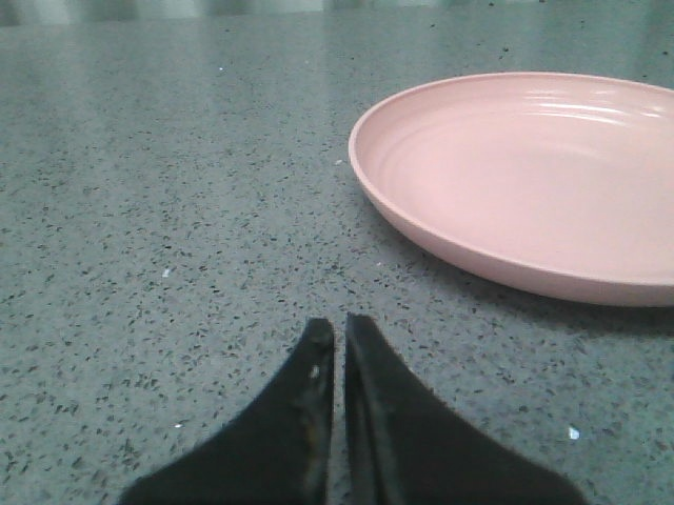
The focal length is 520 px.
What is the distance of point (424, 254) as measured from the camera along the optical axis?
0.218m

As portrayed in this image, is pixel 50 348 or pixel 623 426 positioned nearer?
pixel 623 426

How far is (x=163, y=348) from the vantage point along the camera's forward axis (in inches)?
6.94

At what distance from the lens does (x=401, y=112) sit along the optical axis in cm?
29.4

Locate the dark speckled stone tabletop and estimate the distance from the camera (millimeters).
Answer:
[159, 210], 250 millimeters

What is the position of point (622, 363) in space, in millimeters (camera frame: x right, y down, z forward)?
(92, 43, 169)

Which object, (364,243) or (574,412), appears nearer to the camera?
(574,412)

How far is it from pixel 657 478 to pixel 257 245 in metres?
0.159

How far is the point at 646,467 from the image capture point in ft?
0.459

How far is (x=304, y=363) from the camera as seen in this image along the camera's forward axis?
8.9cm

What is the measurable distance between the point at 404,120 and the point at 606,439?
194mm

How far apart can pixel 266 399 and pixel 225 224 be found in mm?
169

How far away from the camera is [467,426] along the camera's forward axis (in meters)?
0.070

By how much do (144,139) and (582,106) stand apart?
263 millimetres

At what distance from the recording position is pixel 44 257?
0.721ft

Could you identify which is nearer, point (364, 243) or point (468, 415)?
point (468, 415)

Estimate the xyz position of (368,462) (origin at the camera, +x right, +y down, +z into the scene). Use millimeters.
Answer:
(4, 32, 72)

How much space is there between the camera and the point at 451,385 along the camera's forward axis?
0.163 metres
